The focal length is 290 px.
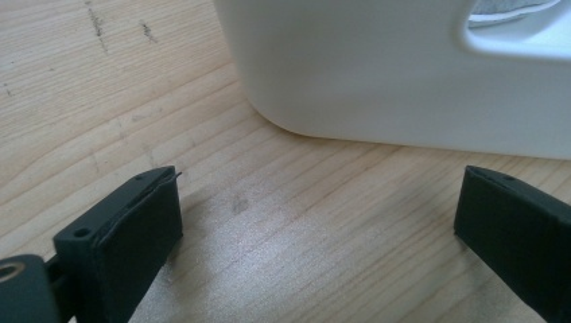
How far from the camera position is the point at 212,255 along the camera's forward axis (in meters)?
0.097

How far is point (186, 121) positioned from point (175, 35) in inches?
2.03

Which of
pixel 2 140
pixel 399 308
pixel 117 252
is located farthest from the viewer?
pixel 2 140

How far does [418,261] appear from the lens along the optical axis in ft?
0.310

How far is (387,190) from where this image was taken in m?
0.106

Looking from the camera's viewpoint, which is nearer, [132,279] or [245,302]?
[132,279]

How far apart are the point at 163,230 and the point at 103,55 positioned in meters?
0.103

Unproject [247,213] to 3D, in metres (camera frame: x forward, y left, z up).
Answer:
(0.103, 0.014, -0.018)

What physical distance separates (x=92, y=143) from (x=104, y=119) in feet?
0.038

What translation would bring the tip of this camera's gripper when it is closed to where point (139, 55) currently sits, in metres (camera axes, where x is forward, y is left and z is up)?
(0.021, 0.078, 0.057)

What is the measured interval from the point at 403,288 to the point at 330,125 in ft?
0.194

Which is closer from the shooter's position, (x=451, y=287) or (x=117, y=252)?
(x=117, y=252)

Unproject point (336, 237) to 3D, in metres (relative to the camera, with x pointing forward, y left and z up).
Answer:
(0.099, -0.017, -0.026)

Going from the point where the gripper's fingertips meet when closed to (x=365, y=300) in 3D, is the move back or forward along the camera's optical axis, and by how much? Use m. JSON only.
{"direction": "back", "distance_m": 0.024}

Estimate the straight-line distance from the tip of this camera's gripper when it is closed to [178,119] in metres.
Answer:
0.059

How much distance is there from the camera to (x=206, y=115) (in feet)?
0.394

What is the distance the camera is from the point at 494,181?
7.4 centimetres

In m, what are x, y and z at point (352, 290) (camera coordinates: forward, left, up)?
(0.092, -0.021, -0.040)

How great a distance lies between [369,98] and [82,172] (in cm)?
10.7

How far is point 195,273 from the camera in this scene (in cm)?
9.4

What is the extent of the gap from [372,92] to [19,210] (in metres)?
0.128

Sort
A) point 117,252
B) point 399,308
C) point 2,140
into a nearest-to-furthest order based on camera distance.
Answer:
point 117,252
point 399,308
point 2,140

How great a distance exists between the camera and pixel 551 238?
60mm

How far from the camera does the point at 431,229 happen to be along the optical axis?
0.099m

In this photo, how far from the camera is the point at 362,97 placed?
0.308 feet

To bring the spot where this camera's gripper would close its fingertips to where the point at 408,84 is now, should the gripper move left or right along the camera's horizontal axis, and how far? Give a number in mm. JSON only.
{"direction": "right", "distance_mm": 27}

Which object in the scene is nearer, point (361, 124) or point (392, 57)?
point (392, 57)
